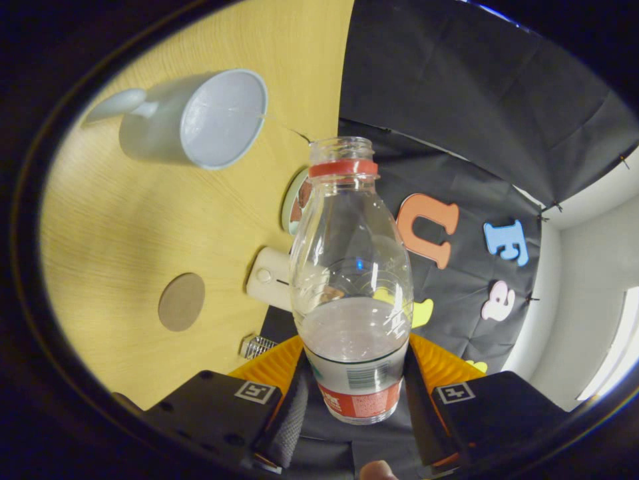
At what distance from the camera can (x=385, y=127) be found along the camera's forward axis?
0.91 meters

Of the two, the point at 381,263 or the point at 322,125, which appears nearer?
the point at 381,263

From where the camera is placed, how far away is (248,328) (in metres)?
0.58

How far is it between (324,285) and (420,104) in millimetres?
1063

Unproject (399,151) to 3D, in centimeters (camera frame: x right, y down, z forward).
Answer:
(37.5, -51.5, 95.0)

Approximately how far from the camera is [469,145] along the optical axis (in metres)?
0.83

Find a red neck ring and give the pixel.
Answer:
[344, 168]

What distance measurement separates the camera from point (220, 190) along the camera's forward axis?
0.32 metres

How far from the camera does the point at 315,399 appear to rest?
2.343 ft

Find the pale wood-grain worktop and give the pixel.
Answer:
[118,227]

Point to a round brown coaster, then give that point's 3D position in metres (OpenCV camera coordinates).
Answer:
[181,302], at (-0.225, 0.107, 0.283)

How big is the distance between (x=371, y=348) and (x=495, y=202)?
1.34 meters

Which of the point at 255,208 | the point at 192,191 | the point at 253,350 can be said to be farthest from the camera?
the point at 253,350

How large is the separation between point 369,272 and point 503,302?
1.28 meters

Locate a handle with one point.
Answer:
(121, 104)

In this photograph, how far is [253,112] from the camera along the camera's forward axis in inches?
5.40

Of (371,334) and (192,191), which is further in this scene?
(192,191)

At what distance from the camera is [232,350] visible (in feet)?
1.62

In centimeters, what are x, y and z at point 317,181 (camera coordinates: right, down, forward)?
(-0.1, -3.1, 9.9)

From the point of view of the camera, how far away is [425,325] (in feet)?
2.60

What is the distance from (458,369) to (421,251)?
34.18 inches
